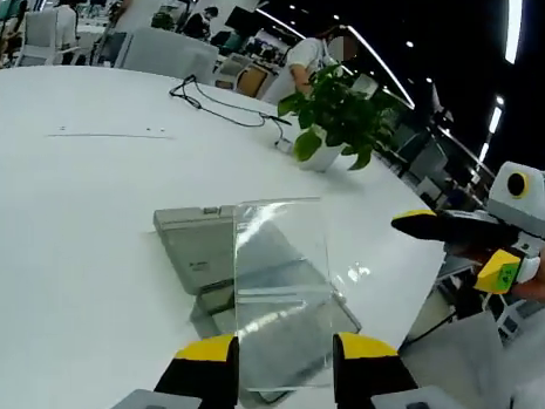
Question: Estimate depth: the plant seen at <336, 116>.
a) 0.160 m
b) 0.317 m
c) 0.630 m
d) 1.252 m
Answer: c

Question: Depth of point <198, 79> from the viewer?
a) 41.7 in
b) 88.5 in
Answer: a

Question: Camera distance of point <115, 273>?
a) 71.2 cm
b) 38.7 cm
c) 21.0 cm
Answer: c

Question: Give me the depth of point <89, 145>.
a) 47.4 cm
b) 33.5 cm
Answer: b

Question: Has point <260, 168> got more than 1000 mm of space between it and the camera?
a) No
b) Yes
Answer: a

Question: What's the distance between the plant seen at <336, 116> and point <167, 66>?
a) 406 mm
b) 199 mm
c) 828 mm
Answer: c

